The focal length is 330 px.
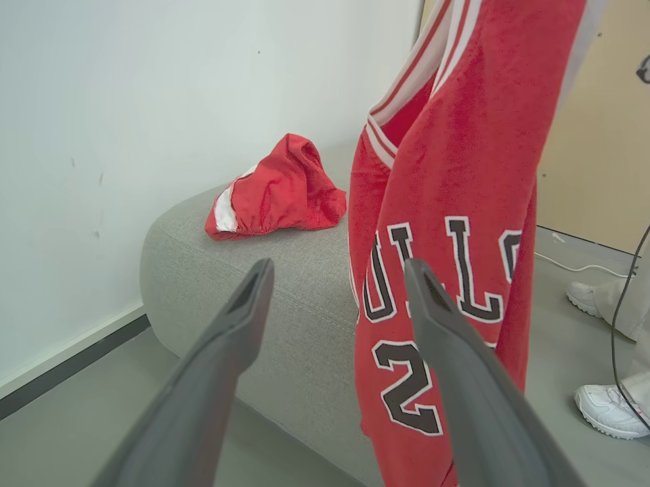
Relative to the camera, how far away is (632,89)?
1079 mm

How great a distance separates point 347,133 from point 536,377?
961mm

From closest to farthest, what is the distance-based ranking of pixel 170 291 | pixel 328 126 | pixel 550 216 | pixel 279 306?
pixel 279 306, pixel 170 291, pixel 328 126, pixel 550 216

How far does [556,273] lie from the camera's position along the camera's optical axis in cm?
111.2

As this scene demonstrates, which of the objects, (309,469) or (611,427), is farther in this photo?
(611,427)

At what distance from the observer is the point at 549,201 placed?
4.529ft

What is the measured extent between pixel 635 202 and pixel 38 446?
187.0 cm

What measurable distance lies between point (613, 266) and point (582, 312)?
17.38 inches

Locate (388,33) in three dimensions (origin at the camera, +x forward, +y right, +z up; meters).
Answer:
(1.223, 0.239, 0.781)

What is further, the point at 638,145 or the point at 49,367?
the point at 638,145

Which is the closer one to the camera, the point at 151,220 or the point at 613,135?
the point at 151,220

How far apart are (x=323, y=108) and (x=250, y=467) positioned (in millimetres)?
944

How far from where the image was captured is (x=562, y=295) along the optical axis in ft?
3.279

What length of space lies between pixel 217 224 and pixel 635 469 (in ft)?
2.788

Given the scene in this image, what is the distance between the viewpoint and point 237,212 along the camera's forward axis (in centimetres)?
43.4

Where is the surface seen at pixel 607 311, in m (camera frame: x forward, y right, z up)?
(0.863, 0.800, -0.191)

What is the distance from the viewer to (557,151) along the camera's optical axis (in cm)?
128.6

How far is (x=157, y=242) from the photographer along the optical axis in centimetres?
49.3

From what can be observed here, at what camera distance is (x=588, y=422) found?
2.018 ft

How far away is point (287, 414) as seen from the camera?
1.433 ft

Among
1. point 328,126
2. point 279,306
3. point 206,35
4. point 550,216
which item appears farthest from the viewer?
point 550,216

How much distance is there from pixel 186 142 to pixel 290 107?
0.331 m

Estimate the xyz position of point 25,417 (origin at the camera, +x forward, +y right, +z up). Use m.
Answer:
(0.523, -0.499, -0.290)
